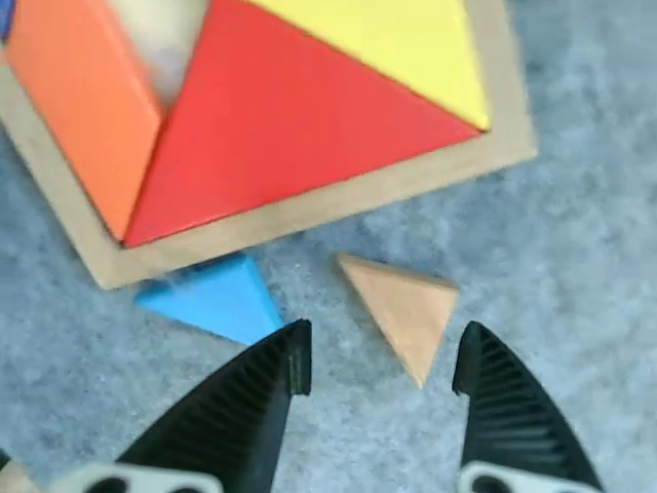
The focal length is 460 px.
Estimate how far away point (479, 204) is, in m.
0.128
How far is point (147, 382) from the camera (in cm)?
14.5
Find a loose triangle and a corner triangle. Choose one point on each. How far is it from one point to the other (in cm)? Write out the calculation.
Loose triangle: at (404, 309), depth ≈ 12.8 cm
Corner triangle: at (216, 298), depth ≈ 12.4 cm
Offset across the image ≈ 5.1 cm
Depth offset = 12.8 − 12.4 = 0.4 cm
Distance = √(offset across the image² + depth offset²) = √(5.1² + 0.4²) = 5.1 cm
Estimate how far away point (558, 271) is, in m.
0.136
